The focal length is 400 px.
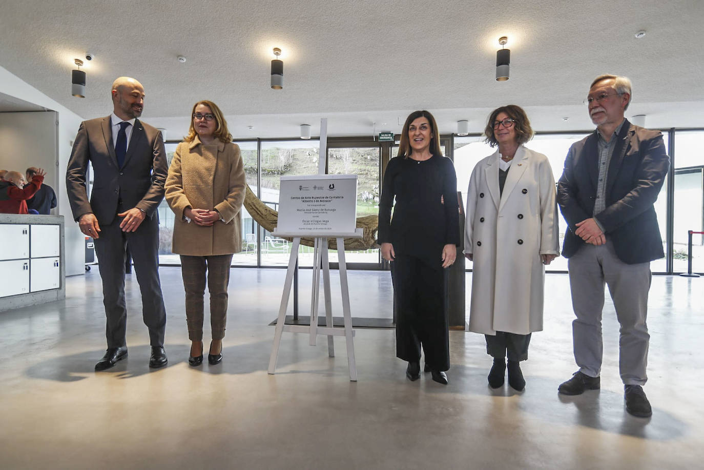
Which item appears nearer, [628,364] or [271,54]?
[628,364]

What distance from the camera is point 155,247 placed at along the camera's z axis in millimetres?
2477

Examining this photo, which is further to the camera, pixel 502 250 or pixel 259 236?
pixel 259 236

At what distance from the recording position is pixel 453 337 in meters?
3.24

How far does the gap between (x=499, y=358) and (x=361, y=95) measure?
494 cm

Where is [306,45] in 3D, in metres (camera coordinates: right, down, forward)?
(-0.55, -2.30, 4.86)

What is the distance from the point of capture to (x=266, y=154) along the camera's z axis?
932cm

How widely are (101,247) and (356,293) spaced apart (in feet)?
11.8

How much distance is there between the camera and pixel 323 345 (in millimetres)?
2965

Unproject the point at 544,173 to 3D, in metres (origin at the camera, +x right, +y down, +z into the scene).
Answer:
(0.99, -0.32, 2.05)

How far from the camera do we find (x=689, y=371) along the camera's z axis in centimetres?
243

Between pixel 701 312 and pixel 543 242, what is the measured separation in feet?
11.9

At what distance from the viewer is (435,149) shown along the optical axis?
2230 mm

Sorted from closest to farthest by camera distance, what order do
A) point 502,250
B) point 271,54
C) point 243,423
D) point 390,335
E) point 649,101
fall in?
point 243,423 < point 502,250 < point 390,335 < point 271,54 < point 649,101

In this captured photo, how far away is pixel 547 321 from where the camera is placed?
3.84m

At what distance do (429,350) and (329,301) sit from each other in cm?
74

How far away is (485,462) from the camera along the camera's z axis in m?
1.43

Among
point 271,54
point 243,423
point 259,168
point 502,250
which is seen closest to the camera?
point 243,423

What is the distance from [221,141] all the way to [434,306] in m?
1.63

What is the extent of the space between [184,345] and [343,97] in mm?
4586

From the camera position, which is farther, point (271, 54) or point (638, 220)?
point (271, 54)

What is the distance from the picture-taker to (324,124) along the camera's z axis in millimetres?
2395

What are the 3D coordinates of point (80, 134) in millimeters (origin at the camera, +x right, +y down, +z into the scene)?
(-1633, -602, 2400)
